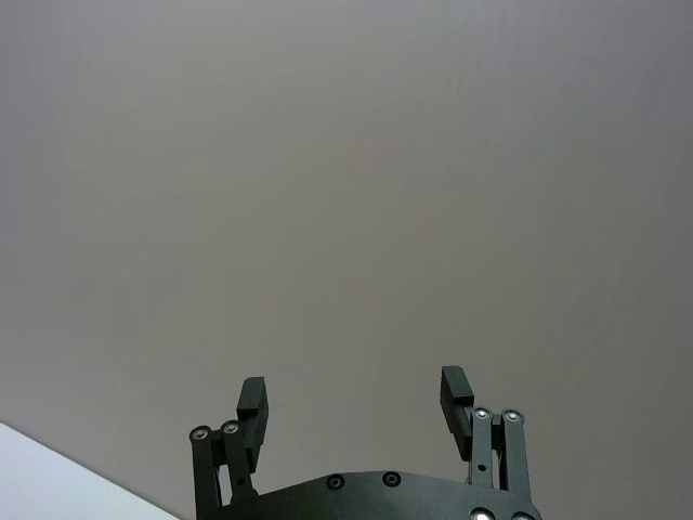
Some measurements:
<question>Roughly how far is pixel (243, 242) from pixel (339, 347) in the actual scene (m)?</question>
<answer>about 0.121 m</answer>
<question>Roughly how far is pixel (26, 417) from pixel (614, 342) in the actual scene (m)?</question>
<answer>about 0.531 m</answer>
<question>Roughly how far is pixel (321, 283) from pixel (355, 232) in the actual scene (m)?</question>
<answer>about 0.048 m</answer>
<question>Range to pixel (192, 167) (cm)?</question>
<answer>about 38.2 cm</answer>
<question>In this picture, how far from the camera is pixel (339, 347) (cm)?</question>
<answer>about 32.7 cm</answer>
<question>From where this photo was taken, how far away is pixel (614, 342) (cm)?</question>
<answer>about 26.7 cm</answer>
